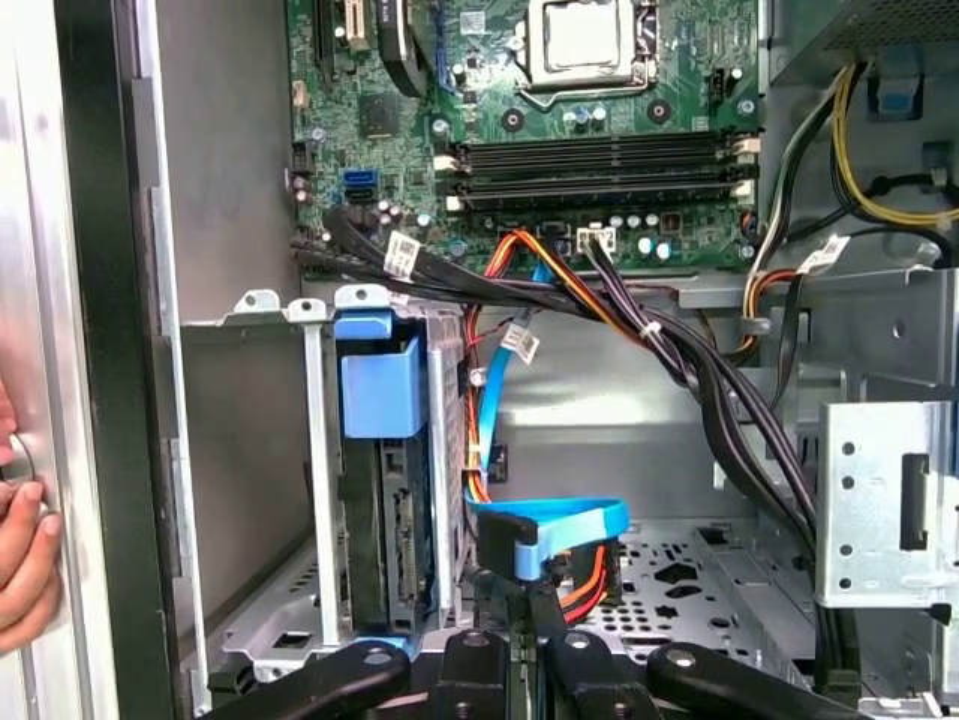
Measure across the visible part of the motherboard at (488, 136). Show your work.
Real span ≈ 24.0 cm
Edge pixels: (294, 136), (757, 136)
Span in the image = 757 - 294 = 463 px
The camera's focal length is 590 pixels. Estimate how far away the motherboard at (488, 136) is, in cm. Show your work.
Depth = focal length · real span / span in the image = 590 · 24.0 / 463 = 30.6 cm
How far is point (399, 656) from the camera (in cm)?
10.9
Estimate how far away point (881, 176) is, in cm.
30.3
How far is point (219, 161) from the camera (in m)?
0.250
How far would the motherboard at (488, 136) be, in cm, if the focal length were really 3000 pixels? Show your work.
Depth = focal length · real span / span in the image = 3000 · 24.0 / 463 = 155.5 cm
